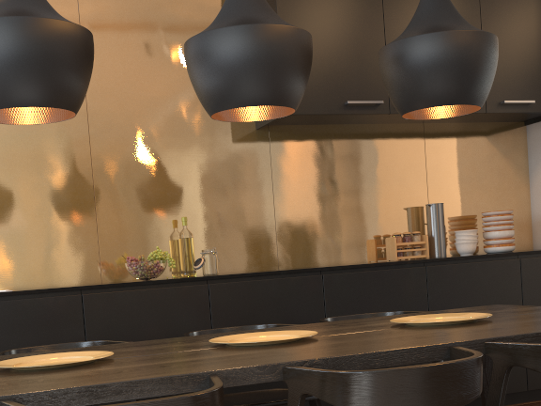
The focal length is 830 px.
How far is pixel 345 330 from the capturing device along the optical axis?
2.86m

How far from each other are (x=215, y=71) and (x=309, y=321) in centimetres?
206

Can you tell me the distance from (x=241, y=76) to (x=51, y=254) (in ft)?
7.93

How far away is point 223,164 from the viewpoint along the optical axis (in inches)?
196

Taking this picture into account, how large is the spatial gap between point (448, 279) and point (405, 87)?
2028 millimetres

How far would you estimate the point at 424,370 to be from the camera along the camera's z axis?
1.89 m

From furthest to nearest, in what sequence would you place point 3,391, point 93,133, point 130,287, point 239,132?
point 239,132, point 93,133, point 130,287, point 3,391

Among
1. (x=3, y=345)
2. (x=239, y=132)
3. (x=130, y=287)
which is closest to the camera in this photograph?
(x=3, y=345)

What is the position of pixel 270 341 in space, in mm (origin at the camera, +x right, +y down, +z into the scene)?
(-1, 422, 2506)

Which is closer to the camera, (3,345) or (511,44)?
(3,345)

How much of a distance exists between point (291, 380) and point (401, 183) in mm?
3487

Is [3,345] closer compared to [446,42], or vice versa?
[446,42]

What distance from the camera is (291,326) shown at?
320 cm

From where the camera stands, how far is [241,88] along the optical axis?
257 centimetres

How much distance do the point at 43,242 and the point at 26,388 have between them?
108 inches

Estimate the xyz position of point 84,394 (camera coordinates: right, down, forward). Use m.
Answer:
(-0.44, 0.44, 1.90)

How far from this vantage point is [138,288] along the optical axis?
4053 mm

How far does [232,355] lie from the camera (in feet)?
7.60

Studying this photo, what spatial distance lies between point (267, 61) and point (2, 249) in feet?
8.26

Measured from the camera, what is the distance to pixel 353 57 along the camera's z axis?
4.81 meters

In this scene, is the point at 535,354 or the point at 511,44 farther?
the point at 511,44

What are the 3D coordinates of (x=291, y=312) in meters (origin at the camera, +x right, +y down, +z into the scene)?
(0.11, 0.57, 4.30)

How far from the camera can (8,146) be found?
4.57m
